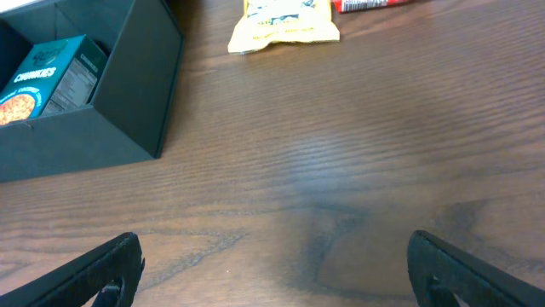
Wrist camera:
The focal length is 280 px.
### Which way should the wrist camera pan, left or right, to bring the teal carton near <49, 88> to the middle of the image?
left

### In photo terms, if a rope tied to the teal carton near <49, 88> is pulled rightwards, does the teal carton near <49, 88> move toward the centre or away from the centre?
toward the centre

